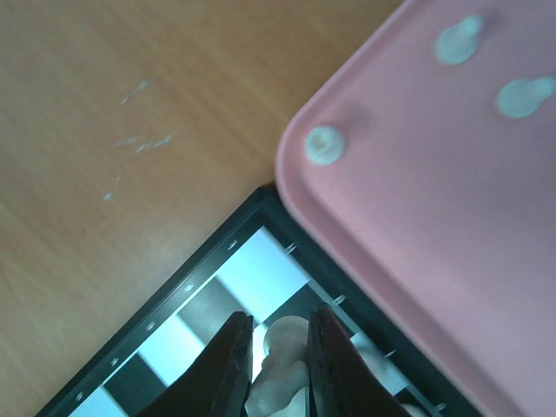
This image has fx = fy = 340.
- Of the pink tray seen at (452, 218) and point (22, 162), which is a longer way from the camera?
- Point (22, 162), by depth.
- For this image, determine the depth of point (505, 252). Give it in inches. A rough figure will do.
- Roughly 6 inches.
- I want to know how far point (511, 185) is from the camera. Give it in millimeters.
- The depth is 146 millimeters.
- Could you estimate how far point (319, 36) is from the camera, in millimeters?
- 160 millimeters, roughly.
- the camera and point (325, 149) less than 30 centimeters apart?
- Yes.
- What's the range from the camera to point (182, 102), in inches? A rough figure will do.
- 7 inches.
